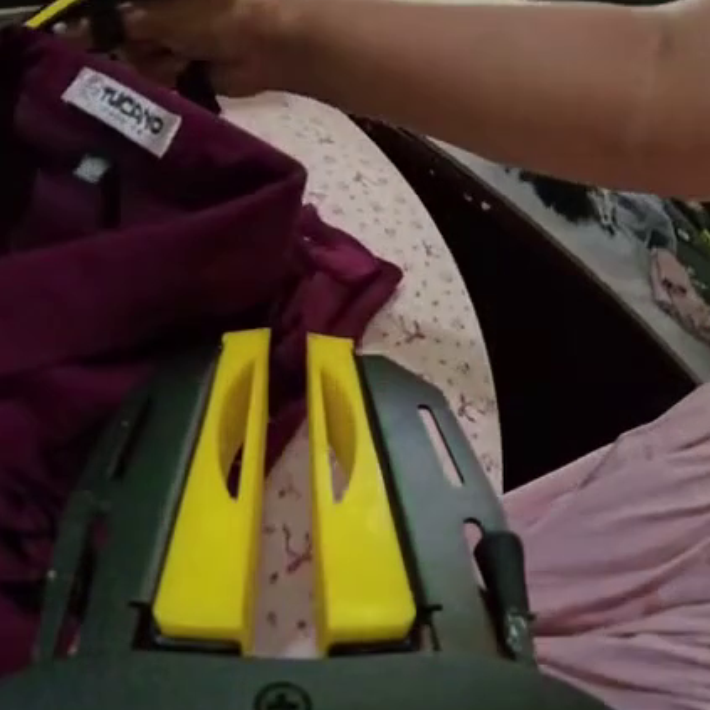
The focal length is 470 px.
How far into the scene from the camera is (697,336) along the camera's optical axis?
2.085 feet

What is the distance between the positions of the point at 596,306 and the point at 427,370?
0.333m

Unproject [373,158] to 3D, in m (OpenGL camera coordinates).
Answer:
(0.027, 0.244, -0.561)

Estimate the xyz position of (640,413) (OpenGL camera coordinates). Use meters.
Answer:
(0.416, -0.086, -0.623)

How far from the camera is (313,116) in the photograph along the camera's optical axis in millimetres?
568

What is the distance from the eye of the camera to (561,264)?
0.589m

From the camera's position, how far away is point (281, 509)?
0.927 feet

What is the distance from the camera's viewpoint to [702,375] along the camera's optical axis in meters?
0.586

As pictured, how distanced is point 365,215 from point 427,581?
0.452 m

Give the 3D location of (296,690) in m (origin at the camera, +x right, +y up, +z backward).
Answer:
(-0.006, -0.041, -0.049)

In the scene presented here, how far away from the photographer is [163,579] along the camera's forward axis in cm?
6.3

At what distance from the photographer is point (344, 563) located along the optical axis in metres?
0.071

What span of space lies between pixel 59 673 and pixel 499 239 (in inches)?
25.53

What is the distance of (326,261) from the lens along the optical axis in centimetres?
39.4

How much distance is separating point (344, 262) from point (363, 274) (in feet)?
0.062

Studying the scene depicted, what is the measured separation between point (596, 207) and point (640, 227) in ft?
0.338

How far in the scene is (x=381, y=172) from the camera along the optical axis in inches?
21.55

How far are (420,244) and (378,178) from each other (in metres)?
0.106
